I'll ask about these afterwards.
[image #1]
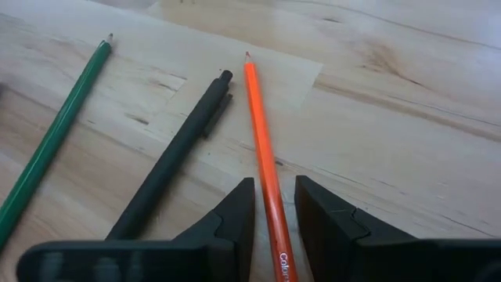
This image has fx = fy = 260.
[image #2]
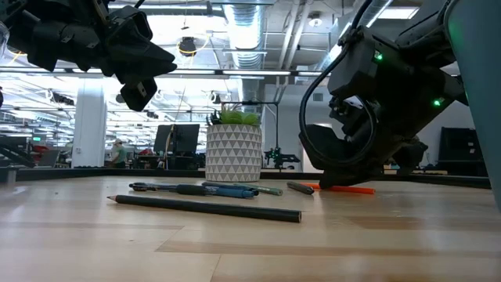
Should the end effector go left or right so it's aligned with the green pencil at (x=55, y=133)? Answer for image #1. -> left
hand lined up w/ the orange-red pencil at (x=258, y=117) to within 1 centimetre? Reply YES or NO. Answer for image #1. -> NO.
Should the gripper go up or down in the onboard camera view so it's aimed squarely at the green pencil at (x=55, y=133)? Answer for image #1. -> up
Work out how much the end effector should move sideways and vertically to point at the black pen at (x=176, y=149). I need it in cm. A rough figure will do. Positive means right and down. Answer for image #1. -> (-5, -1)
